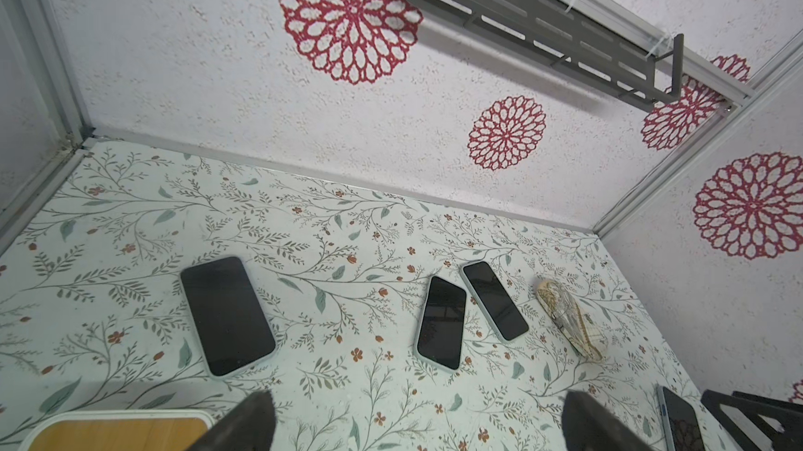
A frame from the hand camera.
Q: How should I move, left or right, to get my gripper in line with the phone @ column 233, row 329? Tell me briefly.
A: Left, that's it.
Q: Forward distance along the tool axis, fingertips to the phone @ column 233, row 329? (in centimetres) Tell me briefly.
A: 21.6 centimeters or so.
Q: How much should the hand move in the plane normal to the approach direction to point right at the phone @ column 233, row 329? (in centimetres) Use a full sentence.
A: It's 22.2 centimeters left and 17.4 centimeters down in the gripper's frame.
